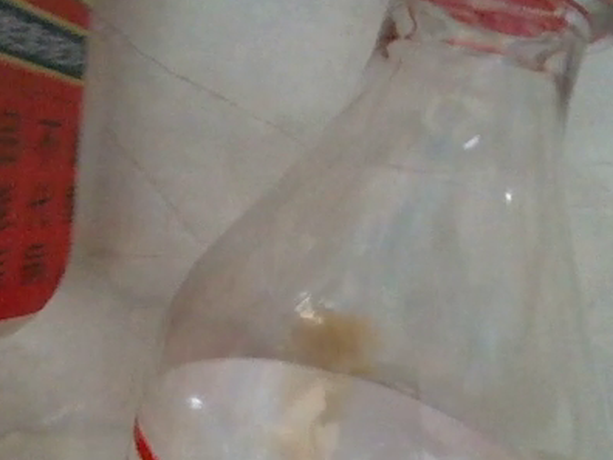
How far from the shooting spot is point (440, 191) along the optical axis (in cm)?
10.8

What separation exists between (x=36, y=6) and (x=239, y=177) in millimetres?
46

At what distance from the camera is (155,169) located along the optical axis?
11.4 centimetres

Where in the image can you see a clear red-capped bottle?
[372,380]

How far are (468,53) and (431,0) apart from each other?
0.035ft

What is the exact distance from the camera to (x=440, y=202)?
4.26 inches

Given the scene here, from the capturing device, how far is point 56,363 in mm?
118

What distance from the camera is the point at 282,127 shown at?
11.3 cm

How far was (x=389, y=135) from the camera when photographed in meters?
0.11

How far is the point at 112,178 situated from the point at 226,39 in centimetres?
3.3

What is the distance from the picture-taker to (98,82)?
112mm

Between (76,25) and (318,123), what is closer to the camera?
(76,25)

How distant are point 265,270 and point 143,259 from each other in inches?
0.94

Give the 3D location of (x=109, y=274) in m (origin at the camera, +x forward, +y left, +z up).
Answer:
(0.116, 0.037, -0.009)

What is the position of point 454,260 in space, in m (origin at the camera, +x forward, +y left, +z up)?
(0.108, -0.026, -0.006)

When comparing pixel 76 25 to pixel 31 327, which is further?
pixel 31 327

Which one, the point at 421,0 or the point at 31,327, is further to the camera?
the point at 31,327

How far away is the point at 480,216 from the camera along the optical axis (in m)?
0.11
